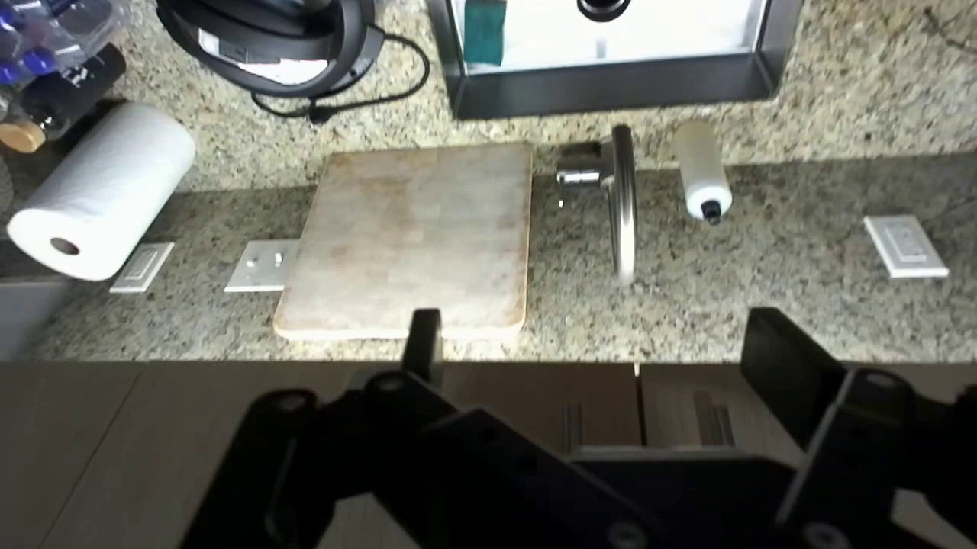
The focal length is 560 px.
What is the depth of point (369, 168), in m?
1.011
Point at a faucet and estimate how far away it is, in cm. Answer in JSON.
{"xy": [621, 205], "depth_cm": 65.1}
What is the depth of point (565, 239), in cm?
92.1
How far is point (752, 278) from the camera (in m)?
0.826
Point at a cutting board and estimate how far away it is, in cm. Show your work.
Location: (419, 243)
Edges: (300, 241), (528, 242)
Apparent size = √((528 − 300)² + (242 − 241)²) = 228 px
Actual size ≈ 38.3 cm
Depth = focal length × actual size / apparent size = 560 × 38.3 / 228 = 94.1 cm
